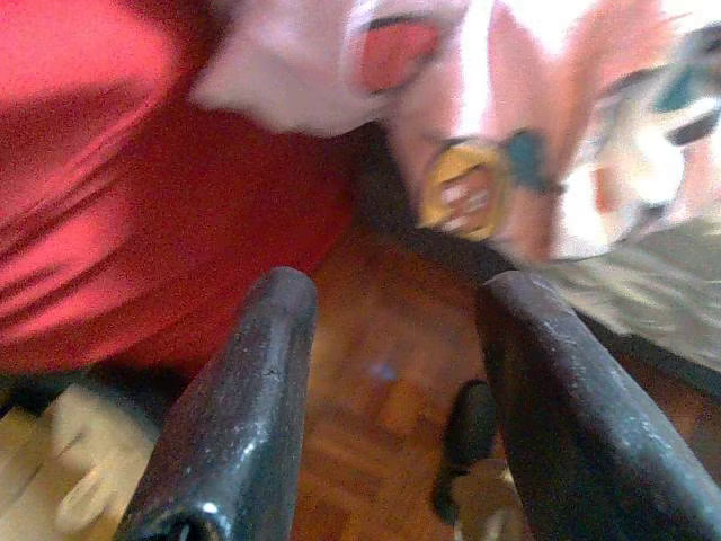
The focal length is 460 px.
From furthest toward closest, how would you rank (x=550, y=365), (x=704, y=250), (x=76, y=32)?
(x=704, y=250)
(x=76, y=32)
(x=550, y=365)

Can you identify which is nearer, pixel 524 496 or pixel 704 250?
pixel 524 496

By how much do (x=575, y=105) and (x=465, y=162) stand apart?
0.065 meters

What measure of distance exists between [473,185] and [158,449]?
24.7cm

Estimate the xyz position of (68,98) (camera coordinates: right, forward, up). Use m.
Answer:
(-0.106, 0.161, 0.061)

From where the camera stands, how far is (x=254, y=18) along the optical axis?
7.95 inches

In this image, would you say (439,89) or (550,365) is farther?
(439,89)

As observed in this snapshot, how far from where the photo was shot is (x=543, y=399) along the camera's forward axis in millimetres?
67

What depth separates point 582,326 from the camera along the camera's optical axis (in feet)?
0.238

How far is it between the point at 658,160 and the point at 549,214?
6.1 cm

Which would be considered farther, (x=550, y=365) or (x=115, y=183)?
(x=115, y=183)

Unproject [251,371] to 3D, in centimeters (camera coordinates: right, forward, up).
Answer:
(-1.5, 6.3, -1.4)

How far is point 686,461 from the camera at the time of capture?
5.3 cm

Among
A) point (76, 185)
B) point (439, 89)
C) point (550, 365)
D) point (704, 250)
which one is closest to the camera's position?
point (550, 365)

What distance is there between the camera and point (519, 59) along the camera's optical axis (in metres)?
0.244

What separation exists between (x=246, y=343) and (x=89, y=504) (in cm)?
49.4

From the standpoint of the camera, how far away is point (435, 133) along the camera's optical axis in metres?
0.272

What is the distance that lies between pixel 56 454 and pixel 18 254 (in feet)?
1.044

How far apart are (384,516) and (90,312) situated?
493mm

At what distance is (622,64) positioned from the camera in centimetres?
21.9

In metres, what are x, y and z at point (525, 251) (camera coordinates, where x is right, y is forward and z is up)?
(0.109, 0.301, 0.011)

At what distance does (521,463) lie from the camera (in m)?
0.075

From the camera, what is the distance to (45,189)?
0.611 feet
